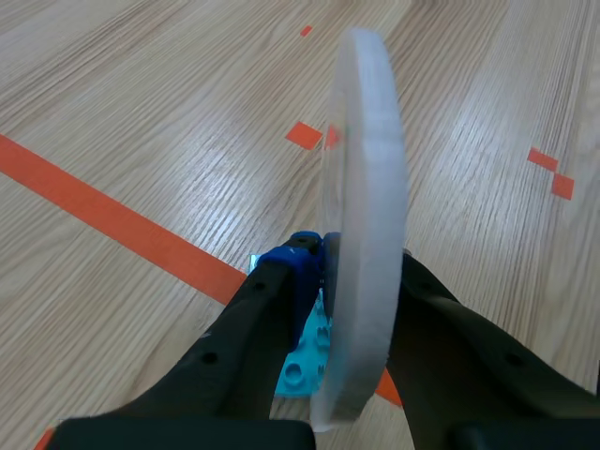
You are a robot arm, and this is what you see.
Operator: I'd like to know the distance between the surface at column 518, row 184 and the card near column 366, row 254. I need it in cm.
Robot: roughly 21.4 centimeters
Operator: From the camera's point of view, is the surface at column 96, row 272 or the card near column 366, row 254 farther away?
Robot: The surface at column 96, row 272 sits farther back.
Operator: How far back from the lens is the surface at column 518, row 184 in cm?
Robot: About 24.6 centimeters.
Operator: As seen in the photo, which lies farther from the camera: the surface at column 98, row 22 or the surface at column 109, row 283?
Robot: It's the surface at column 98, row 22.
